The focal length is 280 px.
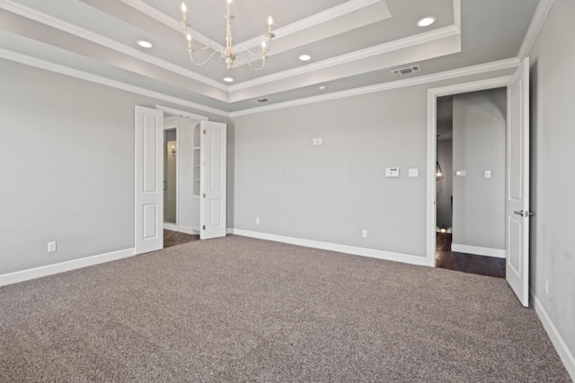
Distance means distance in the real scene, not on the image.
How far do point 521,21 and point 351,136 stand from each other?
7.97ft

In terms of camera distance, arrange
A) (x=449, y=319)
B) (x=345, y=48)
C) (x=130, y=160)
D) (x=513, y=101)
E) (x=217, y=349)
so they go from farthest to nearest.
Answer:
1. (x=130, y=160)
2. (x=345, y=48)
3. (x=513, y=101)
4. (x=449, y=319)
5. (x=217, y=349)

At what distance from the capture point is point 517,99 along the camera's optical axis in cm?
289

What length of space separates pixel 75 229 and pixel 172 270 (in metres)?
1.43

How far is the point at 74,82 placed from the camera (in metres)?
3.74

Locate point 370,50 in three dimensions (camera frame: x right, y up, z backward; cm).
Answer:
(109, 185, -371)

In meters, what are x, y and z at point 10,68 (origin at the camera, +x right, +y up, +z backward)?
(-3.15, 1.40, -3.22)

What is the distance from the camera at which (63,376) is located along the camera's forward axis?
1.73m

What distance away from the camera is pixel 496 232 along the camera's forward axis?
4547mm

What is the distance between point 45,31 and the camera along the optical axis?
299cm

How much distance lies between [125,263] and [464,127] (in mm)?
5724

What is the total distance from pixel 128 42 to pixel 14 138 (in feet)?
5.64

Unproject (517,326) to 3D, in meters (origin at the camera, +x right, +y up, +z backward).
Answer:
(1.90, -1.11, -2.34)

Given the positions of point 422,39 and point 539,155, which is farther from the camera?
point 422,39

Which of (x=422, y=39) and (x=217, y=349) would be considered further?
(x=422, y=39)

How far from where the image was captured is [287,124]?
17.7 ft

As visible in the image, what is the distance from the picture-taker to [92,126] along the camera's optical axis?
12.9 feet

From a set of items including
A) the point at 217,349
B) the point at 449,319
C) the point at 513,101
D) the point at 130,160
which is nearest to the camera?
the point at 217,349

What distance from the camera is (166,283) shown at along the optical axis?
3.27 m

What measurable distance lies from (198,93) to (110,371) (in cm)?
411

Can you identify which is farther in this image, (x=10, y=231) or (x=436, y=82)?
(x=436, y=82)

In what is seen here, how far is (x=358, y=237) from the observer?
460 cm

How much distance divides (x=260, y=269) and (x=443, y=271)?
245 centimetres
